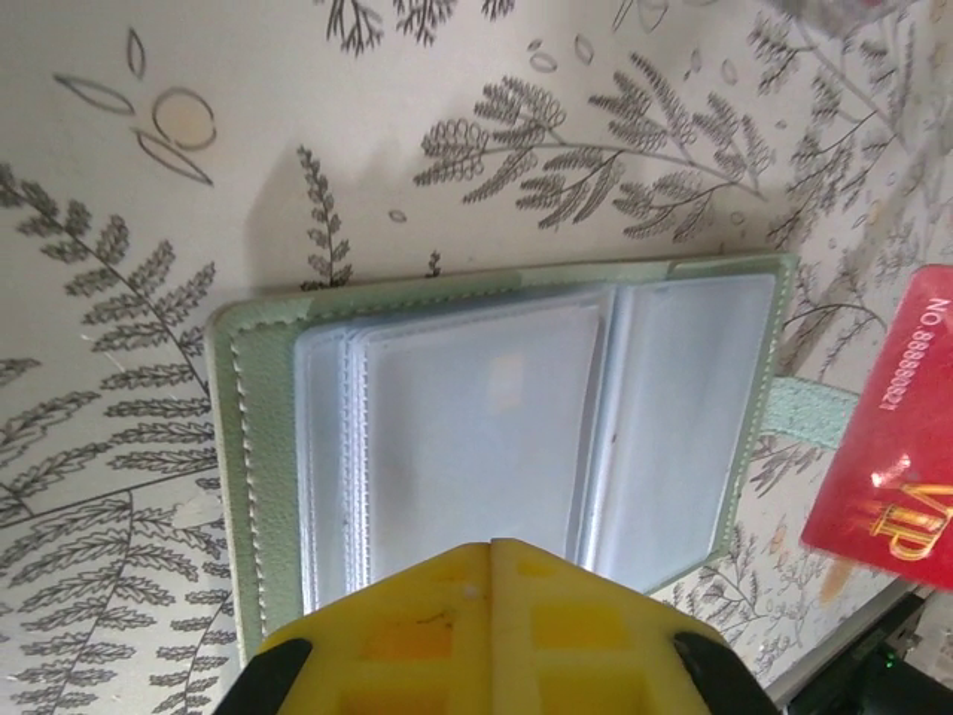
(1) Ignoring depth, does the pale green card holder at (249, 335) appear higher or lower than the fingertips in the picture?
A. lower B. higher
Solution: B.
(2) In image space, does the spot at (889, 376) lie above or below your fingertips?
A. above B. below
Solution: A.
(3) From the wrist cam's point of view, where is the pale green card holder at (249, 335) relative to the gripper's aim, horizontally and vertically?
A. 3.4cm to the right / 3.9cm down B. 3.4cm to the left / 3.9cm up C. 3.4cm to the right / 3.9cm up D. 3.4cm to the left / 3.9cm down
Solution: B.
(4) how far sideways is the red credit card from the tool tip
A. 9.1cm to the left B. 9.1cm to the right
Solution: B.
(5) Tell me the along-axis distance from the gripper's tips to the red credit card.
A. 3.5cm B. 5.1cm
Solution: A.
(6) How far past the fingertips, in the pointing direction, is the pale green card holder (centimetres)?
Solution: 0.5cm
